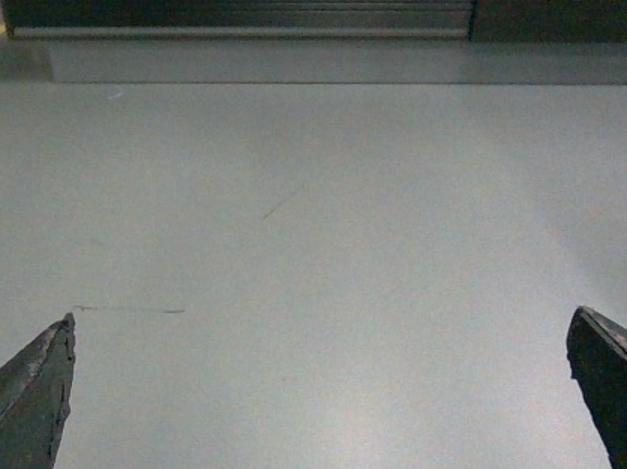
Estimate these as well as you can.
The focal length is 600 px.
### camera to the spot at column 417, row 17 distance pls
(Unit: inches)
69.2

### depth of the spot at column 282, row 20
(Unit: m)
1.737

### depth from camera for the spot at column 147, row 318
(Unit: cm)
96.9

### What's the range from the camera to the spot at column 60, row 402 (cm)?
9.5

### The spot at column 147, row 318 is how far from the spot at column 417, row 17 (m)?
1.246

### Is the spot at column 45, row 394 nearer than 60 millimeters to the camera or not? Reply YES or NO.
NO

